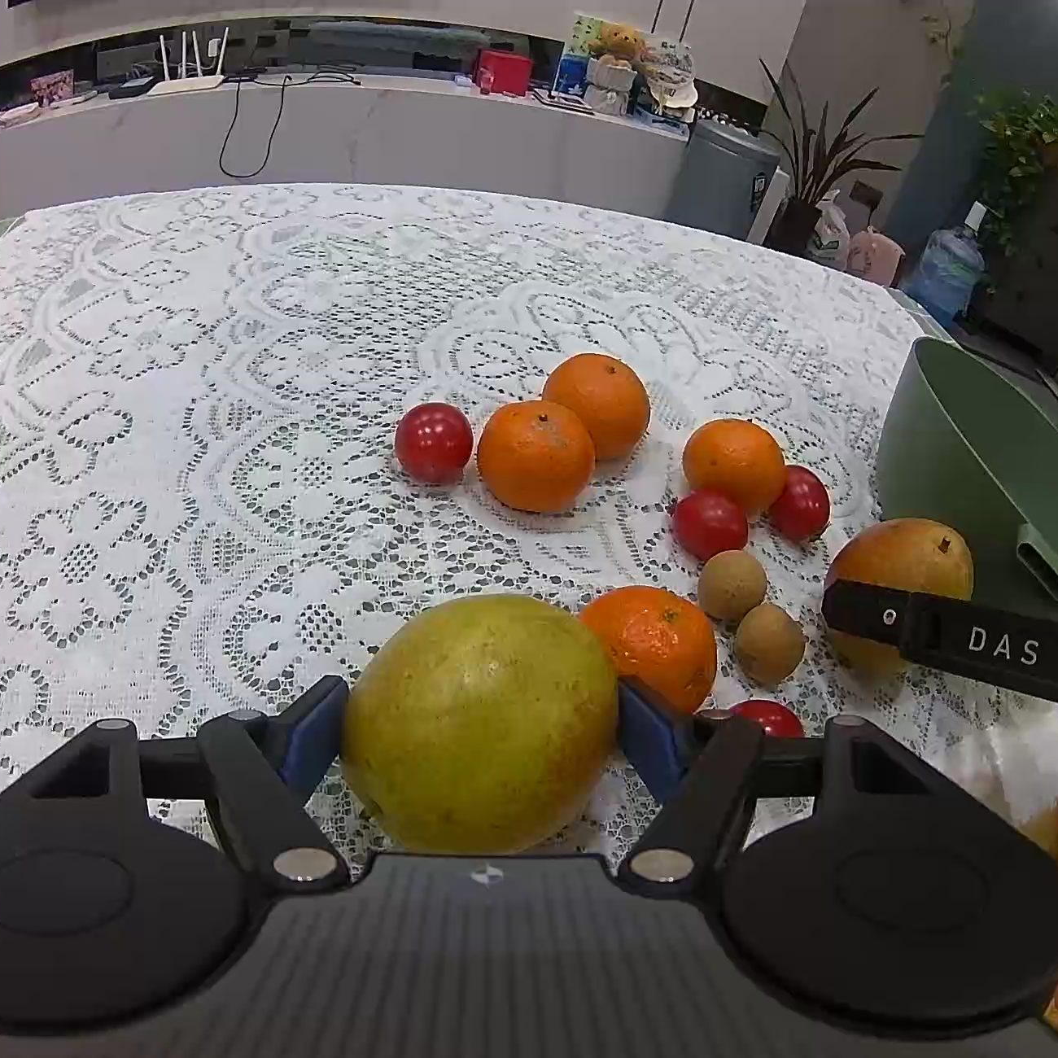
What is the direct line distance between the orange-yellow fruit at 597,387 and the red fruit at 435,439? Use mm. No need to be exact. Tell me briefly. -> Straight line: 71 mm.
narrower than 40 mm, the red fruit at 435,439? (yes/no) -> Yes
What depth does the camera see the yellow fruit at 733,582 at? Use mm. No need to be exact. Tell me briefly. -> Maybe 208 mm.
